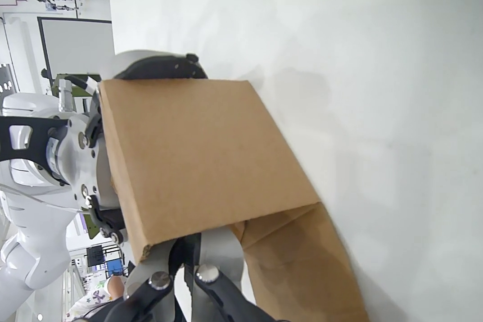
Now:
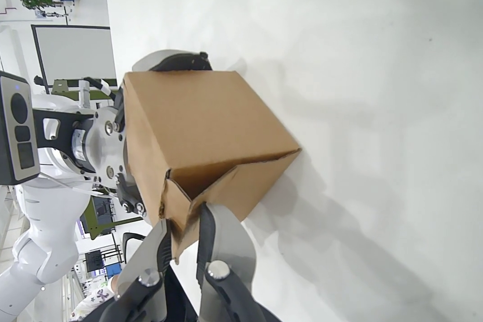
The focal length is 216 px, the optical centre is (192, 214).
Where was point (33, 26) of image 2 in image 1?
[39, 18]
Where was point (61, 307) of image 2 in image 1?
[61, 300]
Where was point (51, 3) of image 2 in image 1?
out of view
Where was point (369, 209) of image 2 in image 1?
[413, 282]
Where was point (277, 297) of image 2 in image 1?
out of view
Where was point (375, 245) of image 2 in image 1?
out of view
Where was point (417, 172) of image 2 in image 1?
out of view
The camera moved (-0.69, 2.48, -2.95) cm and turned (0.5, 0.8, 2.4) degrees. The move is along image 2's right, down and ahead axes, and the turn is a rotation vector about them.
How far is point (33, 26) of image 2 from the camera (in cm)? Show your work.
Same point in image 1: (39, 18)
Lens distortion: too large to triangulate
Depth: about 108.7 cm
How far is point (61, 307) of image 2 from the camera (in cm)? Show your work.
Same point in image 1: (61, 300)
Lens distortion: small
Corrected for the turn = (61, 300) rotated by (-0.5, -0.8, -2.4) degrees = (60, 308)
Shift in x = 60 - 61 = -1 px, too small to triangulate
Depth: about 496.9 cm
